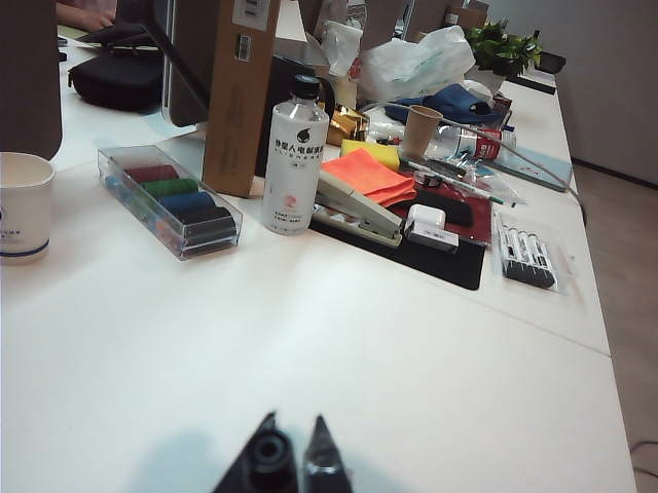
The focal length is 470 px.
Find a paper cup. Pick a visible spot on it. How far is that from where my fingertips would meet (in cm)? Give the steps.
Where the fingertips would meet: pixel (292, 434), depth ≈ 9.5 cm
Paper cup: pixel (26, 174), depth ≈ 42.4 cm
Ahead = object depth − fingertip depth = 42.4 − 9.5 = 32.9 cm
Right of the fingertips ≈ -27.2 cm
Down from the fingertips ≈ -10.5 cm
Total distance = √(ahead² + right² + down²) = √(32.9² + (-27.2)² + (-10.5)²) = 44.0 cm
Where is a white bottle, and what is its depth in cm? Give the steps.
Pixel: (300, 123)
Opposite edges: (286, 234), (305, 76)
Apparent size = √((305 − 286)² + (234 − 76)²) = 159 px
Actual size ≈ 19.1 cm
Depth = focal length × actual size / apparent size = 470 × 19.1 / 159 = 56.5 cm
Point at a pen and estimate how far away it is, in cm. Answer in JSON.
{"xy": [453, 182], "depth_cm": 86.2}
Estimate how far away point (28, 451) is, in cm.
29.2
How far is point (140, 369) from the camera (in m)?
0.368
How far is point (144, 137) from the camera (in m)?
0.764
